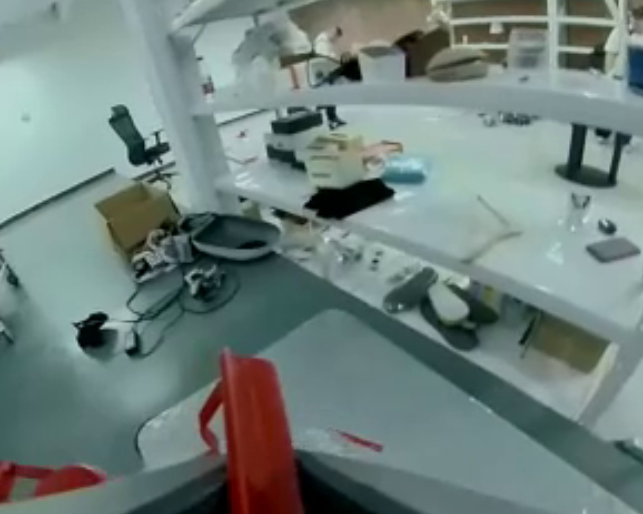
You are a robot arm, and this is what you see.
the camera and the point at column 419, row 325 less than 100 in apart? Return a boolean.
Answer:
True
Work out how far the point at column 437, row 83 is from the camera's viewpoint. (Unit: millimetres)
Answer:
710 mm
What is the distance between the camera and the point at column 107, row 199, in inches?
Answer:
83.6 in
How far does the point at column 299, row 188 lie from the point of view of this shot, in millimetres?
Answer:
1471 mm
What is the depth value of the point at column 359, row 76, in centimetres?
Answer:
95.1 cm
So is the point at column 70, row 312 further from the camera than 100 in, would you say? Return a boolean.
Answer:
False
